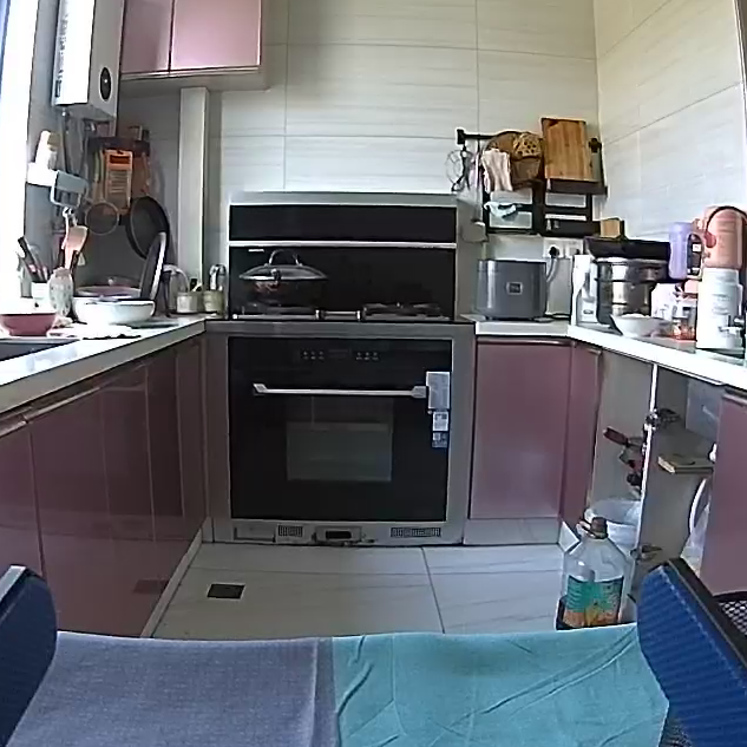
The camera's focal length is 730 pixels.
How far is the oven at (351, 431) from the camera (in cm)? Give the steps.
Actual size ~ 86.6 cm
Opposite edges: (208, 430), (469, 433)
Size in pixels = sqrt((469 - 208)**2 + (433 - 430)**2) = 261 px
Distance = focal length * actual size / size in pixels = 730 * 86.6 / 261 = 242.2 cm
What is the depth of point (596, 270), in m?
2.193
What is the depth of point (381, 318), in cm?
243.4
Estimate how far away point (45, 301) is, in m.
2.027
